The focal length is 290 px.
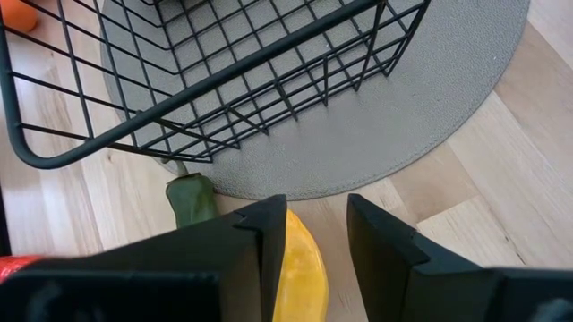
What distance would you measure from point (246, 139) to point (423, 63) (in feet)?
0.498

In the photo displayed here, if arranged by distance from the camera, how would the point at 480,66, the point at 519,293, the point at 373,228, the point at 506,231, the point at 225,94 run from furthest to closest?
1. the point at 225,94
2. the point at 480,66
3. the point at 506,231
4. the point at 373,228
5. the point at 519,293

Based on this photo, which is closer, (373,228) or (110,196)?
(373,228)

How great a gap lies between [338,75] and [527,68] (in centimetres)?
13.3

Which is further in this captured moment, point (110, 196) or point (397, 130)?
point (110, 196)

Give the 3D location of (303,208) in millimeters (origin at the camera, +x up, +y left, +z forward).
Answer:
(-35, -13, 221)

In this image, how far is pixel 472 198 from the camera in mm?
196

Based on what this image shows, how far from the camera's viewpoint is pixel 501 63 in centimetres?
20.9

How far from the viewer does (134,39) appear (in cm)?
26.5

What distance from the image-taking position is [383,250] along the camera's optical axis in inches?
2.84

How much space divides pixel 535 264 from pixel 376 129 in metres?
0.132

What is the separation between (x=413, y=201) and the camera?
0.204 meters

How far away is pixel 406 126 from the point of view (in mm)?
216

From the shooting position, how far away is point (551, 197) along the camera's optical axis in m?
0.186

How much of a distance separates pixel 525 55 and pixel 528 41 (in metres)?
0.012

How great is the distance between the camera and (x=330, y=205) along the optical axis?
8.53 inches

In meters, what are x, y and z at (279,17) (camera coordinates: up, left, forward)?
(0.128, 0.005, 0.255)
